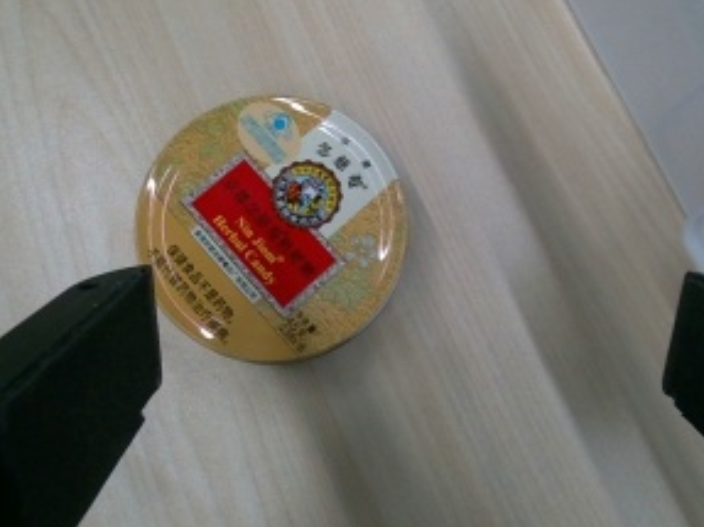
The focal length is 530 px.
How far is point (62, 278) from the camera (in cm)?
15.5
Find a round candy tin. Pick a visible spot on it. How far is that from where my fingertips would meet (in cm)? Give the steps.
Where the fingertips would meet: at (399, 285), depth ~ 11.2 cm
Round candy tin: at (273, 226), depth ~ 13.5 cm
Forward = object depth - fingertip depth = 13.5 - 11.2 = 2.3 cm
Right of the fingertips ~ -3.0 cm
Down from the fingertips ~ -1.3 cm
Total distance = sqrt(forward**2 + right**2 + down**2) = sqrt(2.3**2 + (-3.0)**2 + (-1.3)**2) = 4.0 cm
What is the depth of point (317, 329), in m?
0.13
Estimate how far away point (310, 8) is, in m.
0.17
